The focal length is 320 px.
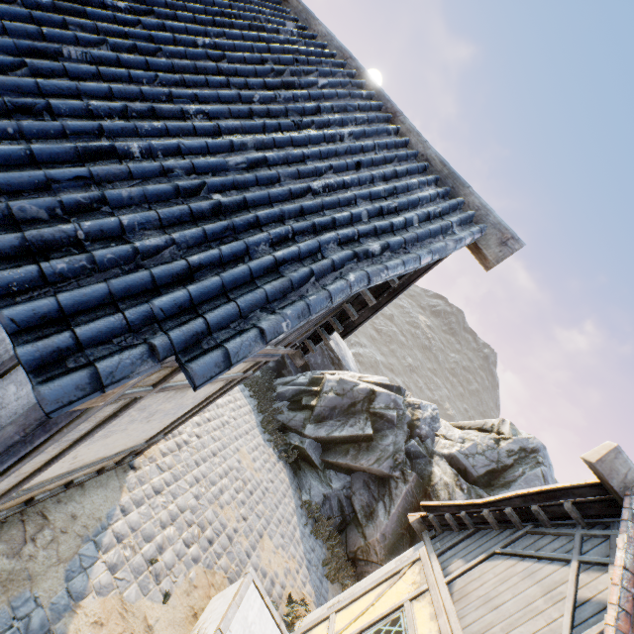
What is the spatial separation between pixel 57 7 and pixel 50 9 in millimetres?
59

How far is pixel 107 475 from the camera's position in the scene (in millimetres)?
4652

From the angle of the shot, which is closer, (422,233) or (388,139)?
(422,233)

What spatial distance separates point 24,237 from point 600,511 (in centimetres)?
614

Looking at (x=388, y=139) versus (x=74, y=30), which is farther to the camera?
(x=388, y=139)

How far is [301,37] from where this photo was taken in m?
3.84

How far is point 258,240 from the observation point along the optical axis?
2.05 m

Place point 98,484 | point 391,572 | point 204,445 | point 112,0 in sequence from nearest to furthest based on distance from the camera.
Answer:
point 112,0, point 98,484, point 391,572, point 204,445

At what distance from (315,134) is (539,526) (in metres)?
5.82

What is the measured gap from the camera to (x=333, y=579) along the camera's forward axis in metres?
8.05

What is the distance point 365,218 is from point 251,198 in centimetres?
99

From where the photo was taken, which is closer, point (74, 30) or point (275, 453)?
point (74, 30)

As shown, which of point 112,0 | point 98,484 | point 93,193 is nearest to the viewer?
point 93,193

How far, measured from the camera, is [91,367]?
1.34m

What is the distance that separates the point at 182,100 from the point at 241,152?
0.60m

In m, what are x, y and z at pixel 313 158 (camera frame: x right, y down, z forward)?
(-0.03, -1.39, 2.79)

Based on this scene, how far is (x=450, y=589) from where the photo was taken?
448cm

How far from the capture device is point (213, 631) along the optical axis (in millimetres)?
3918

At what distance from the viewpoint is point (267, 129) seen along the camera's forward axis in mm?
2719

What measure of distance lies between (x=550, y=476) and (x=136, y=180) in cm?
1376

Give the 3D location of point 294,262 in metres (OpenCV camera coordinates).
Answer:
(-0.15, -0.37, 2.12)

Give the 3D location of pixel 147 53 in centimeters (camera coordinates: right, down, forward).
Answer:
(-138, -213, 257)

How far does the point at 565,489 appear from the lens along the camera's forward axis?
4160 millimetres
